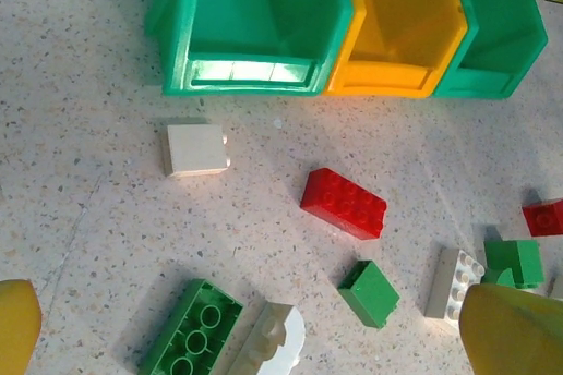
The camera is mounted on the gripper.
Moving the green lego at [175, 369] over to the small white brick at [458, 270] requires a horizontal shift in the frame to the right.
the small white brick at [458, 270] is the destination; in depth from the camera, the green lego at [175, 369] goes farther
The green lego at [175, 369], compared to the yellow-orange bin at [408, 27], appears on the left side in the image.
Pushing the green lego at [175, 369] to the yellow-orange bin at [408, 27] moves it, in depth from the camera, farther
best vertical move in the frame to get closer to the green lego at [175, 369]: down
